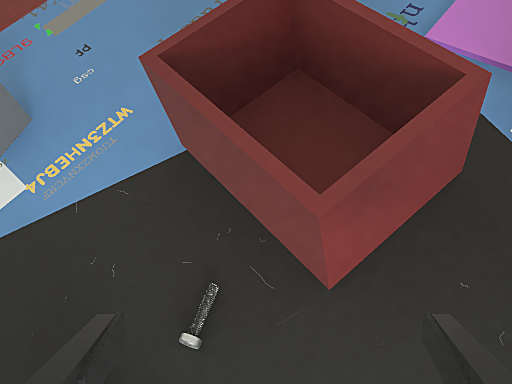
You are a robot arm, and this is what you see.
Q: What is the distance that the fingertips are from pixel [143, 140]? Use m.
A: 0.21 meters.
Q: In the gripper's frame, where vertically is the bin located at [318, 114] compared with the gripper's line of pointing? Use m.
A: Should be 0.05 meters up.
Q: Need to align with the tile located at [490, 28]: what's my horizontal and vertical correction? Use m.
A: Approximately 0.15 meters right and 0.11 meters up.
Q: how far to strafe and how far to raise or lower to aim at pixel [50, 342]
Use m.
A: Just 0.12 meters left and 0.06 meters down.
Q: would 0.31 meters of forward travel leave the gripper short of the bin located at [318, 114]
A: No
Q: I'd like the distance from the camera to the tile located at [490, 28]. Use m.
A: Looks like 0.33 meters.
Q: Do you know how far the fingertips are from the bolt located at [199, 319]? Use m.
A: Around 0.09 meters to the bolt located at [199, 319].
